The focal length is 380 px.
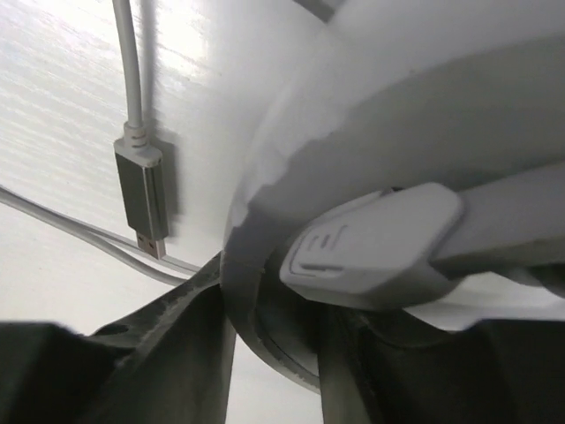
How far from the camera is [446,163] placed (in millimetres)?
74

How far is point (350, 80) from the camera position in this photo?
0.231 ft

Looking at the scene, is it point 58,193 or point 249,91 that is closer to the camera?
point 249,91

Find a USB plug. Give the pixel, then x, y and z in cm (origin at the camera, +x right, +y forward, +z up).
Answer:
(142,199), at (-4.9, 13.4, 0.4)

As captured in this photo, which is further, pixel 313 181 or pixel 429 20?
pixel 313 181

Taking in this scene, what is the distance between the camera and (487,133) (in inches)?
2.69

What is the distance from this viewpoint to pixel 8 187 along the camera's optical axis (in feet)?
0.467

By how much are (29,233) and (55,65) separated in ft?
0.255

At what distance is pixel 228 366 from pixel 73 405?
87mm

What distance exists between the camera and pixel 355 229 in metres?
0.082

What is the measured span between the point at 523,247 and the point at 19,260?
0.620 ft

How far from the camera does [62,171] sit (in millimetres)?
138

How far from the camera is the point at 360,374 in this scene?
0.216 ft

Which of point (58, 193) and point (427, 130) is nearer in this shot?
point (427, 130)

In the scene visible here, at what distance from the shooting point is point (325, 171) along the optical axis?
3.20 inches

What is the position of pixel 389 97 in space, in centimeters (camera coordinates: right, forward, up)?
(1.9, 6.8, 2.1)

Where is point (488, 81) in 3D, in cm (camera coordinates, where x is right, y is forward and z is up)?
(3.4, 6.2, 2.2)

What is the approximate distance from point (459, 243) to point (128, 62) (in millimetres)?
100
